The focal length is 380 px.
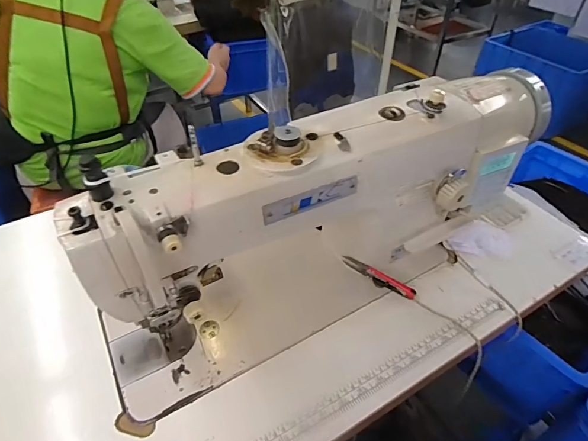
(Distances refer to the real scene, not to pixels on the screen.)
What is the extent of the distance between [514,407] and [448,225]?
33.7 cm

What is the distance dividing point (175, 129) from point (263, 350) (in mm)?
1109

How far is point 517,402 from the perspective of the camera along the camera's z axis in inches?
24.13

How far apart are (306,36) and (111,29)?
19.94 inches

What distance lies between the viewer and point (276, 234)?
59.0 centimetres

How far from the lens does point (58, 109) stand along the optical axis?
2.911 feet

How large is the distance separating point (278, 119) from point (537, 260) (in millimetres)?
467

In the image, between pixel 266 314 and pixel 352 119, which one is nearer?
pixel 352 119

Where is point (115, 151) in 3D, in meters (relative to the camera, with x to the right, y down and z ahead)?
(-0.493, -0.190, 1.028)

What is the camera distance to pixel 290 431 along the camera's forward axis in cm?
39.3

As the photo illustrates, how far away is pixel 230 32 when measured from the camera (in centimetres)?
131.2

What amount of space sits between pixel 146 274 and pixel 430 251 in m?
0.407

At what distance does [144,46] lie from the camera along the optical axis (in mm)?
900

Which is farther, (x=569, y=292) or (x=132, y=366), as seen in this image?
(x=569, y=292)

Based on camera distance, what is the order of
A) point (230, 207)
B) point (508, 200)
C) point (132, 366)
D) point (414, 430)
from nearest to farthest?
point (230, 207), point (132, 366), point (508, 200), point (414, 430)

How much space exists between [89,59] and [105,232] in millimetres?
745

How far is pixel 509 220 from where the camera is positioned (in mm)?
612

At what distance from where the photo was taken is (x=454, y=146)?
0.450 metres

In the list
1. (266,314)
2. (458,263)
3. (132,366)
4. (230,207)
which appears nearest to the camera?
(230,207)

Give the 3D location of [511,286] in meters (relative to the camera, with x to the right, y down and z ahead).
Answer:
(0.296, 0.091, 0.522)

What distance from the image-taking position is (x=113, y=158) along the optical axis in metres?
1.028

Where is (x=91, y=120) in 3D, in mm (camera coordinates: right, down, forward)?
(-508, -250, 934)

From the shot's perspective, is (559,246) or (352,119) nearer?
(352,119)
